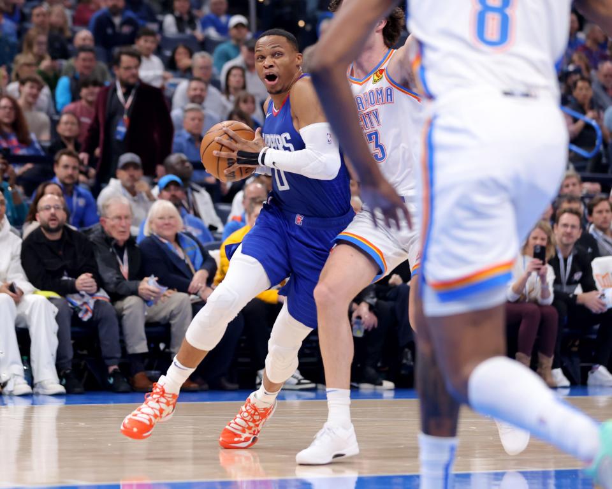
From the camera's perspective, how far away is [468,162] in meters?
4.26

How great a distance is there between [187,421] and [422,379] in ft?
21.6

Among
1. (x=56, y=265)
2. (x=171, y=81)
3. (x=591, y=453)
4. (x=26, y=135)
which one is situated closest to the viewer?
(x=591, y=453)

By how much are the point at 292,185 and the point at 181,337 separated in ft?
23.7

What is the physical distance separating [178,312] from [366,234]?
26.2 feet

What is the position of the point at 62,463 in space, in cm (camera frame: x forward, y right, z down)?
(819, -103, 93)

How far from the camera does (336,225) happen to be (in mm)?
9555

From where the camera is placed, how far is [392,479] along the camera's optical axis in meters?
7.59

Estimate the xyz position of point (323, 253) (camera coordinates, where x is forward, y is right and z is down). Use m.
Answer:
(9.38, 0.08, 0.04)

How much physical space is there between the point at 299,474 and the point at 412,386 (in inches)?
404

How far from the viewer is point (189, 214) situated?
18.8 m

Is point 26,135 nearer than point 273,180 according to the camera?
No

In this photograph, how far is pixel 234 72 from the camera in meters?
23.9

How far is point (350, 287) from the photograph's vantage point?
8411 millimetres

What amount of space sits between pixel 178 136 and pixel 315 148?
12869mm

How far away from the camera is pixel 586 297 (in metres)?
18.2

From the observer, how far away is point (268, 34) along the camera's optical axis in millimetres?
9633

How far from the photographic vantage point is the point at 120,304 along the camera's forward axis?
53.5 feet

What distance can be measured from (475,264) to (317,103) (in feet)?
16.3

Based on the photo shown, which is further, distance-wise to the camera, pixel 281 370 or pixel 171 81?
pixel 171 81

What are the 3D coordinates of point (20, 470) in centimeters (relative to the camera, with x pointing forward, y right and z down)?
(776, -115, 91)

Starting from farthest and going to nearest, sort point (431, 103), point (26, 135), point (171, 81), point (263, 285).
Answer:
point (171, 81) > point (26, 135) > point (263, 285) > point (431, 103)

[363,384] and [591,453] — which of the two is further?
[363,384]
